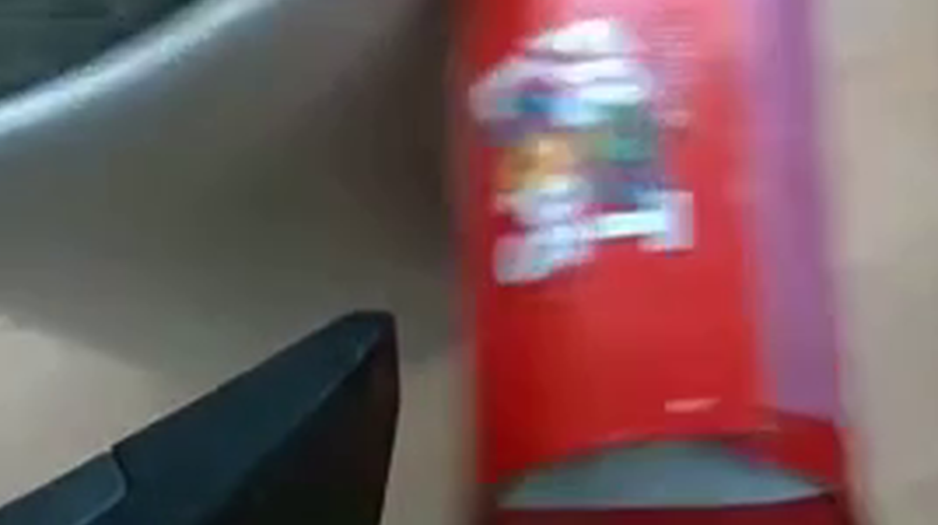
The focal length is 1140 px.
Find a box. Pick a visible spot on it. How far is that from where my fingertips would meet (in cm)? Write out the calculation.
Where the fingertips would meet: pixel (721, 370), depth ≈ 11.0 cm
Box: pixel (666, 505), depth ≈ 9.9 cm
Forward = object depth - fingertip depth = 9.9 - 11.0 = -1.1 cm
Right of the fingertips ≈ -0.6 cm
Down from the fingertips ≈ 1.0 cm
Distance = √(forward² + right² + down²) = √((-1.1)² + (-0.6)² + 1.0²) = 1.6 cm
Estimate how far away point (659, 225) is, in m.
0.102
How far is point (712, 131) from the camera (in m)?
0.107
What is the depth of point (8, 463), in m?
0.236
